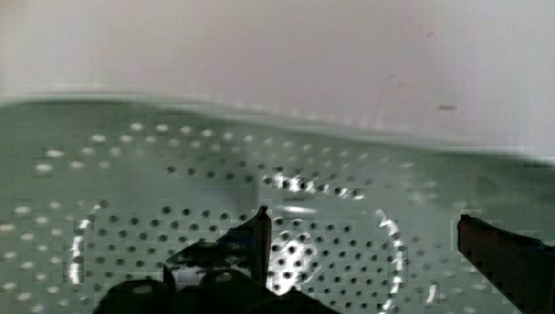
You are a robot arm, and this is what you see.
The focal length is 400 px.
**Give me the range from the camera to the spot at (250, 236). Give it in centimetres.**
13.3 centimetres

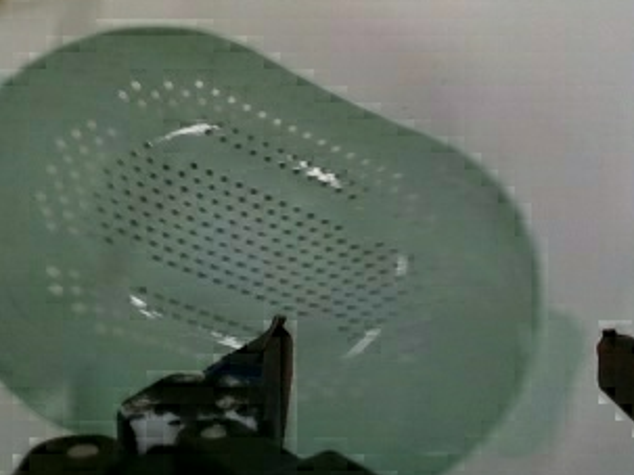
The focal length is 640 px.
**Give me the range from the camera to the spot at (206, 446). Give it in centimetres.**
9.6 centimetres

